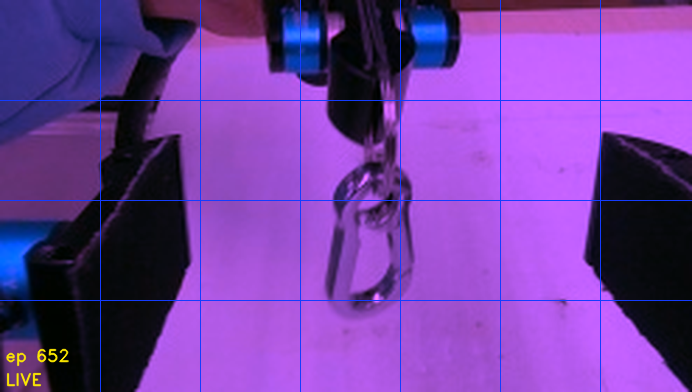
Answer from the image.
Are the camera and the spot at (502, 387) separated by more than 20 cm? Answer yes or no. Yes.
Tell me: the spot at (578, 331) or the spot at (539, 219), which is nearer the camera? The spot at (578, 331).
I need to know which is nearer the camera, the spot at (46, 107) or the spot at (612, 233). The spot at (612, 233).
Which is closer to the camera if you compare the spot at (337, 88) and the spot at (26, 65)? The spot at (337, 88).
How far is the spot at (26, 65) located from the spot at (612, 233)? Approximately 28.1 cm.
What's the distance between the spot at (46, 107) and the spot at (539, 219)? Approximately 29.4 cm.
